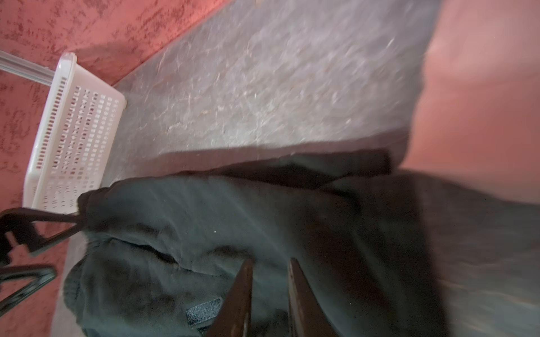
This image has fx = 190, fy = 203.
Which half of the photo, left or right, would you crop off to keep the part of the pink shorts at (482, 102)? left
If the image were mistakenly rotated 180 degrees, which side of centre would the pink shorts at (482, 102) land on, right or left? left
